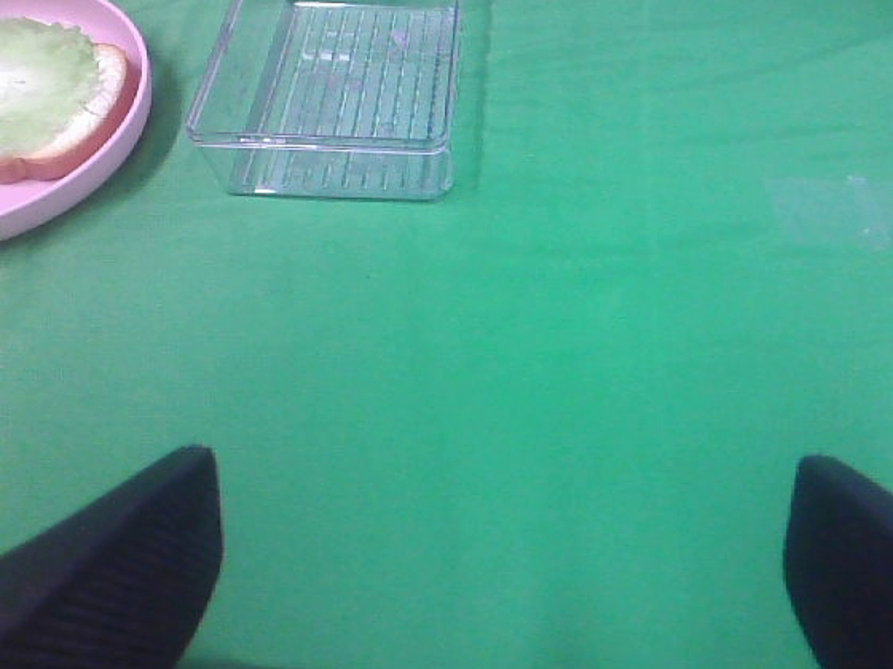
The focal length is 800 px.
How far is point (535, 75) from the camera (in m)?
0.490
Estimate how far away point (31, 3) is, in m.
0.483
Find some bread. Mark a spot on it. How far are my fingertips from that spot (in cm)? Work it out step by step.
Where the fingertips would meet: pixel (512, 508), depth ≈ 12.0 cm
Bread: pixel (93, 123), depth ≈ 43.0 cm
Ahead = object depth − fingertip depth = 43.0 − 12.0 = 31.0 cm
Right of the fingertips ≈ -22.3 cm
Down from the fingertips ≈ -12.6 cm
Straight-line distance = √(ahead² + right² + down²) = √(31.0² + (-22.3)² + (-12.6)²) = 40.2 cm
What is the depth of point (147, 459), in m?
0.345
